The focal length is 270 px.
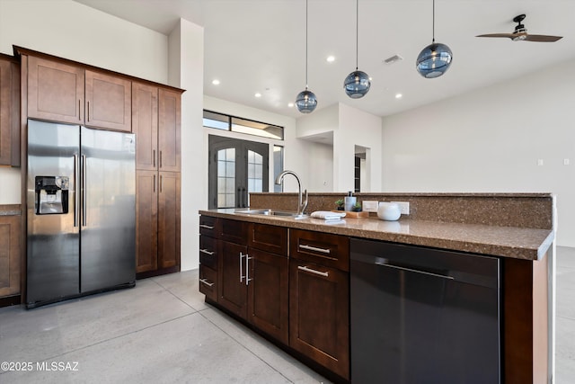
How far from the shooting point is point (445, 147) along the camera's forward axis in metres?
6.80

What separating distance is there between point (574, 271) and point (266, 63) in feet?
18.4

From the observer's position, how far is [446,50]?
7.62 feet

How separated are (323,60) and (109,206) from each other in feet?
13.5

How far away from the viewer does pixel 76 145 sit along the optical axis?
262cm

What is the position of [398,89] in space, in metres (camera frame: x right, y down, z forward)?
(2.55, -2.36, 6.09)

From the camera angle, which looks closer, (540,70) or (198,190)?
(198,190)

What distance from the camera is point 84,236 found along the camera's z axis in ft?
8.70

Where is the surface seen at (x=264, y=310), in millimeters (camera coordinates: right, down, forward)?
(-160, 826, 1847)

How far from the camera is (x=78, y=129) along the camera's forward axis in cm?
263

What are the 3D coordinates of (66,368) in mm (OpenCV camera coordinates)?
(-1360, 1081, 1627)

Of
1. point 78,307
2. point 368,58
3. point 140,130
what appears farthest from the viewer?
point 368,58

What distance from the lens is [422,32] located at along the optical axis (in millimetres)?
3965

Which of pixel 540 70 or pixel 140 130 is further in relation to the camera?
pixel 540 70

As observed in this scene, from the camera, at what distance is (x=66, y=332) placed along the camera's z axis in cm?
203

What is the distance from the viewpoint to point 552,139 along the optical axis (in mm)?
5125

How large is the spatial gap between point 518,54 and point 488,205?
16.1 ft

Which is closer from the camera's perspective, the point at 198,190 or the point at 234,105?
the point at 198,190

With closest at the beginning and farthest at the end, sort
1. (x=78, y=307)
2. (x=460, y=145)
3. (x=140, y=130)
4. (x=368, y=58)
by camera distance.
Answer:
(x=78, y=307), (x=140, y=130), (x=368, y=58), (x=460, y=145)

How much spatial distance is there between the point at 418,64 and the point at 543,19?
2855 mm

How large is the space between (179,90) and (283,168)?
4408 mm

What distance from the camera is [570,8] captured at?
344 centimetres

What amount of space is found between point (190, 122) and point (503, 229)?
3674 millimetres
